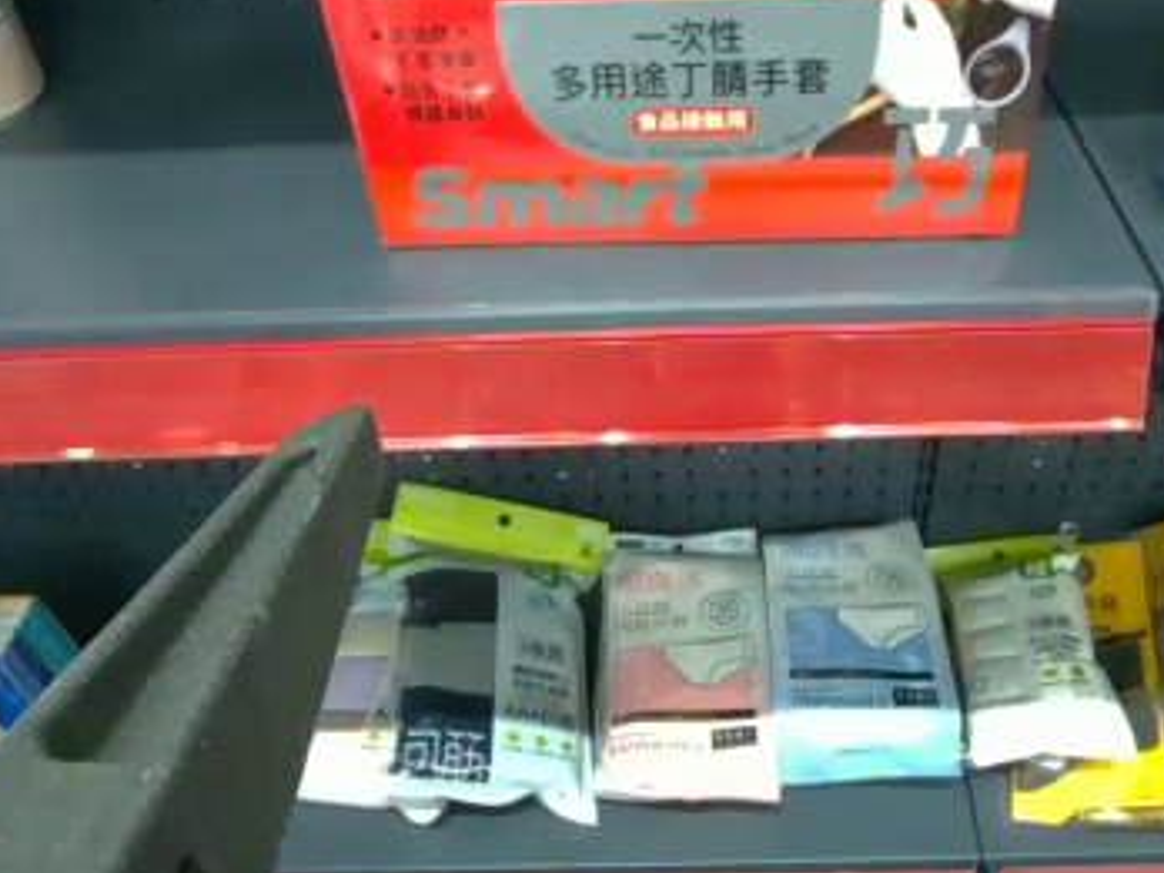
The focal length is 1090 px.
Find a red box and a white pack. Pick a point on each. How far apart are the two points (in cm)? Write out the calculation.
Red box: at (660, 61), depth ~ 36.4 cm
White pack: at (684, 680), depth ~ 74.1 cm
Gap in the image plane ~ 27.7 cm
Depth gap = 74.1 - 36.4 = 37.7 cm
Distance = sqrt(gap in the image plane**2 + depth gap**2) = sqrt(27.7**2 + 37.7**2) = 46.8 cm
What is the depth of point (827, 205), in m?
0.402
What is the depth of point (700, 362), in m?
0.379
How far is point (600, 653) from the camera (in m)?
0.772
